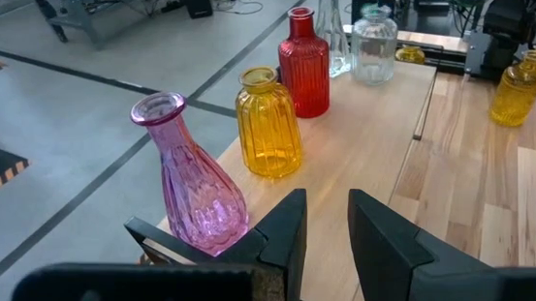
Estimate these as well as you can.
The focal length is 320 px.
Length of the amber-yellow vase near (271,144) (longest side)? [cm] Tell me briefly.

Somewhere around 11.5 cm.

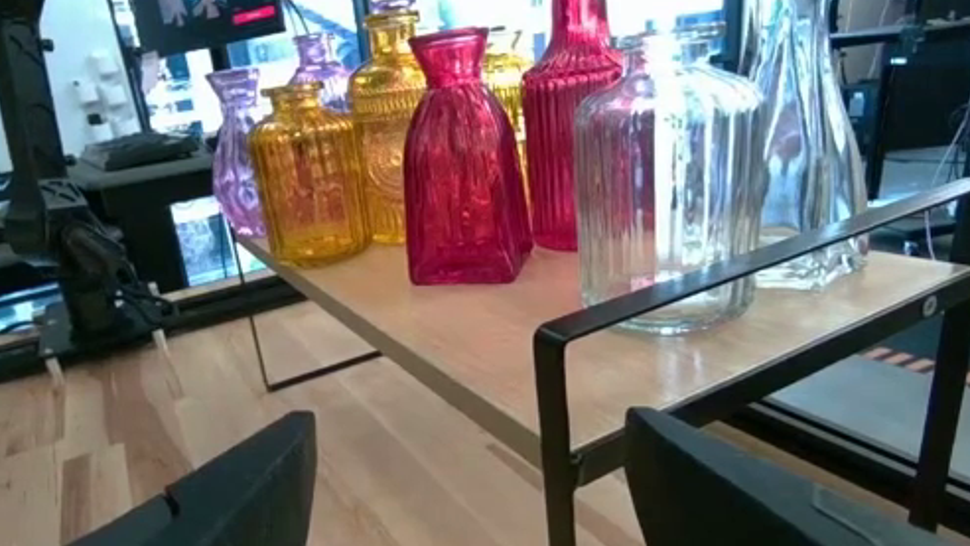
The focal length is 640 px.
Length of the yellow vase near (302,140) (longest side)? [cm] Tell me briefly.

Somewhere around 9.7 cm.

